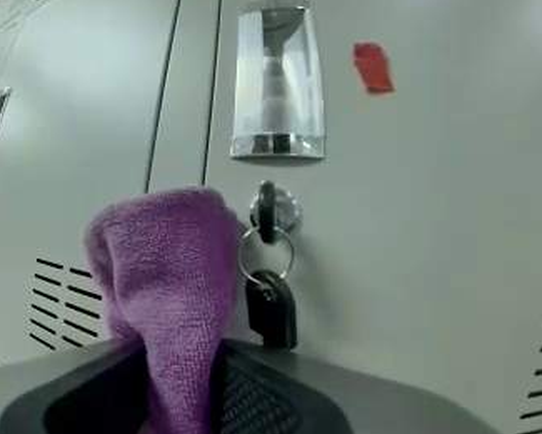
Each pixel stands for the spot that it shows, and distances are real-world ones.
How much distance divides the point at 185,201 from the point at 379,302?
91 mm

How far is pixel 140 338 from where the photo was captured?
8.3 centimetres

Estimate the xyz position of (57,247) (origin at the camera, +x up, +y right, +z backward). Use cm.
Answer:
(-2.1, -13.5, -12.2)

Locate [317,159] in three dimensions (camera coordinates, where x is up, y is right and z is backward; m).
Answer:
(0.026, 0.022, -0.119)

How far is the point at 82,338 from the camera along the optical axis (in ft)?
0.368

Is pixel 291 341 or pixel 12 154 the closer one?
pixel 291 341

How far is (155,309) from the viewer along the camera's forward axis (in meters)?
0.079

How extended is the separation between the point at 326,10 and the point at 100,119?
158 millimetres

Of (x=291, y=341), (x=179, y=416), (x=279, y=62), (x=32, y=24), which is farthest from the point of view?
(x=32, y=24)

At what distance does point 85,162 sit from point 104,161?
0.017 m

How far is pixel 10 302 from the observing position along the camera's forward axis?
119mm

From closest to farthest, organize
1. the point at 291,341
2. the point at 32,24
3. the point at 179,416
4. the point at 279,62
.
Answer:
the point at 179,416, the point at 291,341, the point at 279,62, the point at 32,24

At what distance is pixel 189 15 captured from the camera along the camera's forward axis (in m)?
0.140

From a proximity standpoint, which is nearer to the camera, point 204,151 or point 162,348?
point 162,348

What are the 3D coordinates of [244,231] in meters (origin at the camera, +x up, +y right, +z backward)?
(-0.006, -0.012, -0.116)

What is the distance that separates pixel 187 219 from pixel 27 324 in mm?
161

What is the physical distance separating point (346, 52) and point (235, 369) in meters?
0.155

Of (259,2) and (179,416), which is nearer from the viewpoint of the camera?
(179,416)

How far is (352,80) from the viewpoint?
12.4cm

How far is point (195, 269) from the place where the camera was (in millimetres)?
87

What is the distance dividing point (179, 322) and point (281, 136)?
0.308 ft

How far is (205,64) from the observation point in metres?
0.132

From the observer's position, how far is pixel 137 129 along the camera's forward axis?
0.426 ft
